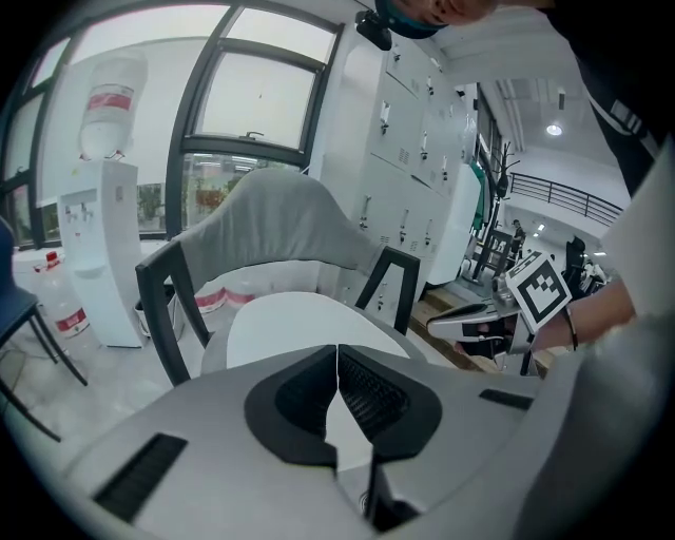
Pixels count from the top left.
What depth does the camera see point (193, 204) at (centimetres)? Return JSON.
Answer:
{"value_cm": 91.4}
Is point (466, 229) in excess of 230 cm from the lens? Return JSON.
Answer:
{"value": false}
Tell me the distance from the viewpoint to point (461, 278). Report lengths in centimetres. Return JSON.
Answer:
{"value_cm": 168.3}
